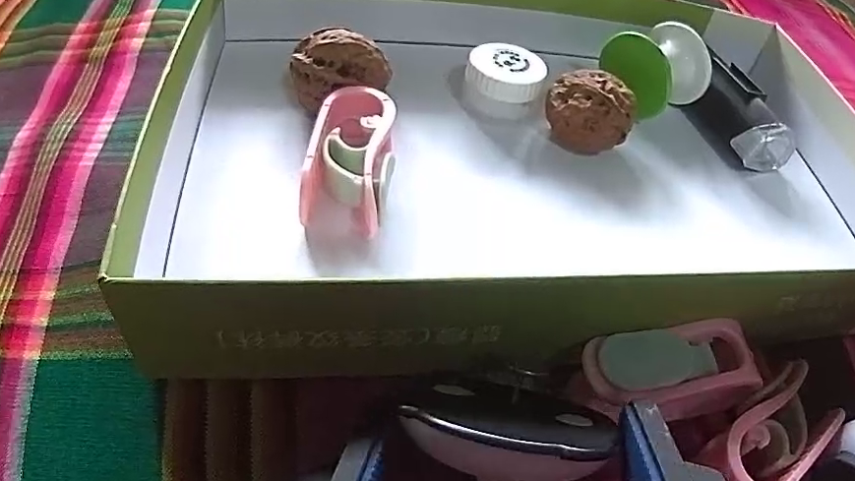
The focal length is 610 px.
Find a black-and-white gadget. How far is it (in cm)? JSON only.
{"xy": [509, 448], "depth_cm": 10.1}
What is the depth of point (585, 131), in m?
0.190
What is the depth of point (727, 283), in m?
0.131
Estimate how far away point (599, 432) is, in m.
0.110
